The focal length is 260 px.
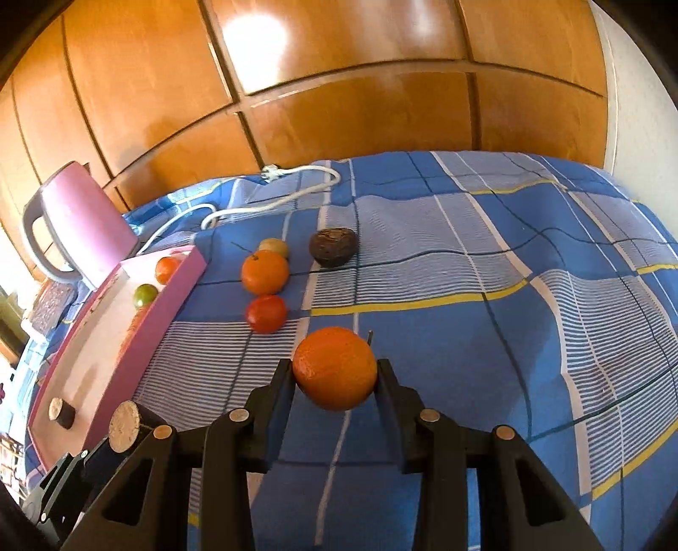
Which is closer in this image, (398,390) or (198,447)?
(198,447)

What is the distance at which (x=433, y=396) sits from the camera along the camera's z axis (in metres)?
0.12

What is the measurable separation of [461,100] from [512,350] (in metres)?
0.41

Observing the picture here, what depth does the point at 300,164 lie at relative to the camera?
41.9 centimetres

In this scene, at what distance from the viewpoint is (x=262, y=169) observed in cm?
43.0

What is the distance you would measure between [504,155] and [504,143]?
0.06 meters

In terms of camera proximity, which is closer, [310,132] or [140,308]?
[140,308]

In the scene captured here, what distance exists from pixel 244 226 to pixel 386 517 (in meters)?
0.31

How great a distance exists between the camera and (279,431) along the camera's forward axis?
0.08 metres

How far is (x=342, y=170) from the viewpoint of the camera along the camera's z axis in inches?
13.79

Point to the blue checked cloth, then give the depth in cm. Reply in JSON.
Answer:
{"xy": [487, 339], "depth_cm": 13.7}

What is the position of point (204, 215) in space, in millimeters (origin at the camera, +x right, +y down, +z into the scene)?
(-220, -136, 393)

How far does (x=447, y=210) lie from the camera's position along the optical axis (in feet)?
0.79

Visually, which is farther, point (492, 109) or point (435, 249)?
point (492, 109)

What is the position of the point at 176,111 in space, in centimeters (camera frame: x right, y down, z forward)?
(-28.9, -34.0, 32.7)

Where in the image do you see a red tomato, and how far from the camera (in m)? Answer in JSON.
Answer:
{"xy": [267, 314], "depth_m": 0.176}

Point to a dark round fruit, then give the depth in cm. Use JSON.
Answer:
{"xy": [333, 246], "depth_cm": 21.3}

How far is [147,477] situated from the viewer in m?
0.05

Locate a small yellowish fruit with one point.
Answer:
(274, 246)

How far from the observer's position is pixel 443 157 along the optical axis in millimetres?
331
